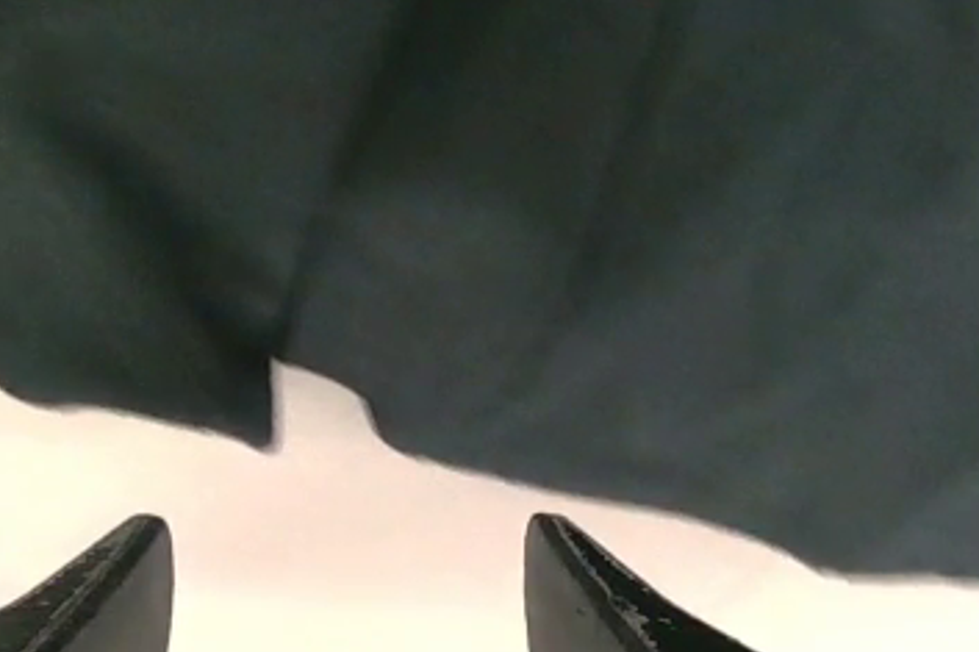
On which side, left or right, of the fingers is the black cloth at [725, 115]?
A) right B) left
A
The black cloth: how far in front of the fingers, along the direction the hand points?
A) 0.197 metres B) 0.048 metres C) 0.097 metres
B
